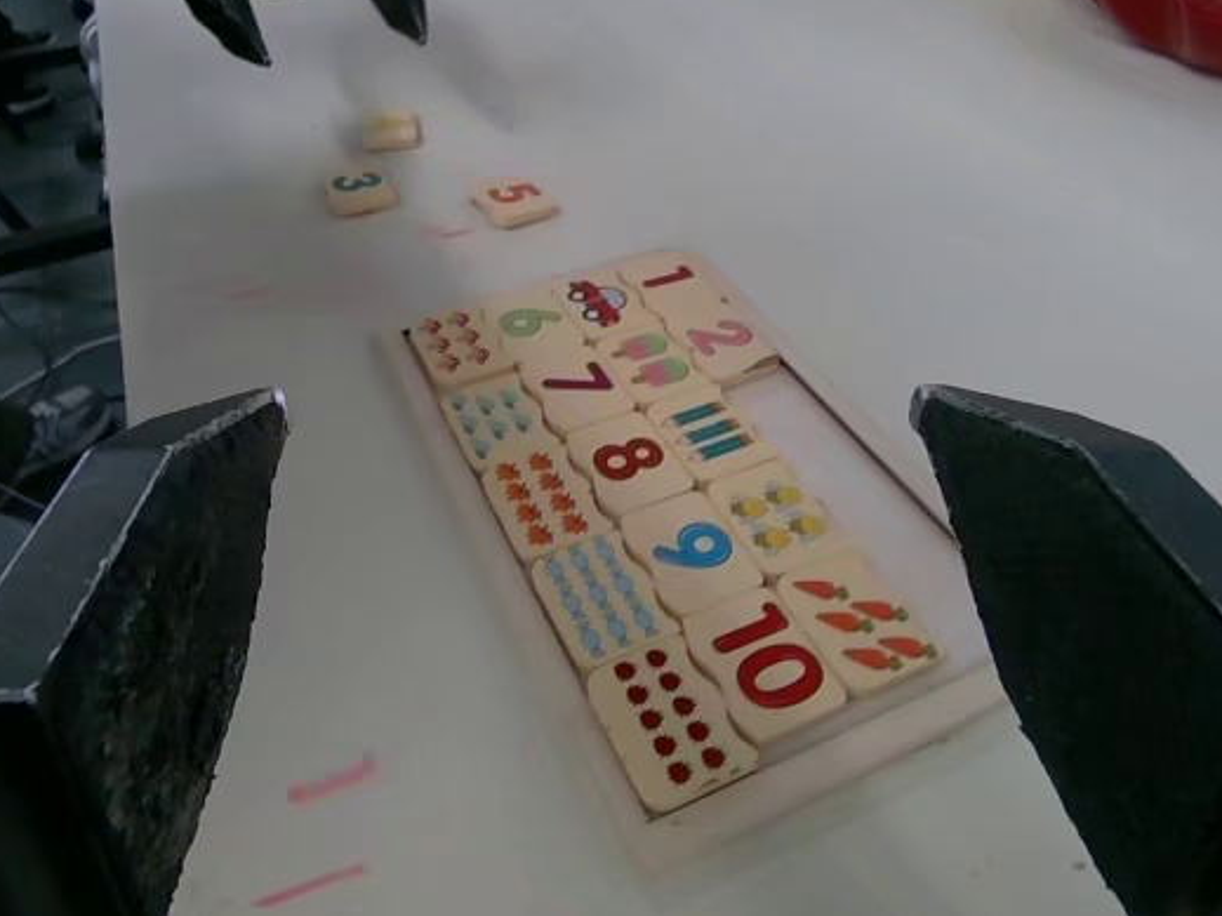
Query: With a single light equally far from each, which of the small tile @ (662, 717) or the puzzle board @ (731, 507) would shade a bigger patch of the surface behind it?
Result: The puzzle board.
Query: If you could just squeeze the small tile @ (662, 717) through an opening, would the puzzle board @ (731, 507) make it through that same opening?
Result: No.
